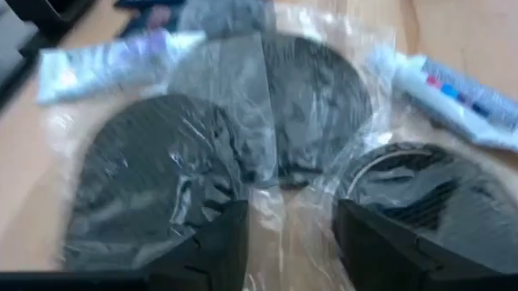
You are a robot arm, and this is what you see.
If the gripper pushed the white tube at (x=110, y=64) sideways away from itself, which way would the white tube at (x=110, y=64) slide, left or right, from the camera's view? left
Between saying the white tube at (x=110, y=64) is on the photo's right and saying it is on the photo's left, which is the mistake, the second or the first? the first
